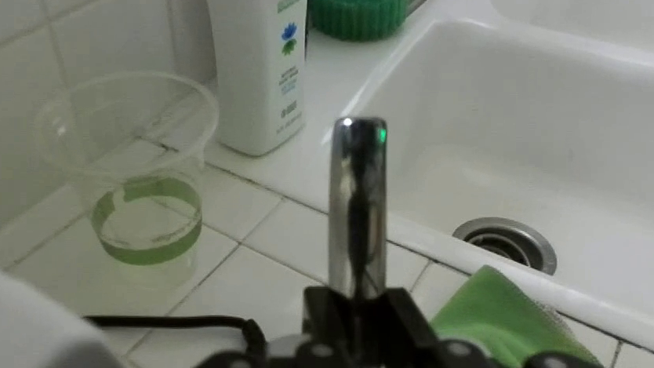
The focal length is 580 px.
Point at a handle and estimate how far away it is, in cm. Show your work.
Position in the image: (356, 207)
Opposite edges: (357, 118), (357, 302)
Apparent size = 302 - 118 = 184 px
Actual size ≈ 5.2 cm
Distance from the camera = focal length × actual size / apparent size = 580 × 5.2 / 184 = 16.4 cm
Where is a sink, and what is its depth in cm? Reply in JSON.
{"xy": [598, 151], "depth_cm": 65.7}
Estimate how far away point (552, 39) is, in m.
0.636
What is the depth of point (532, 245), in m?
0.660
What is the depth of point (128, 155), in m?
0.452
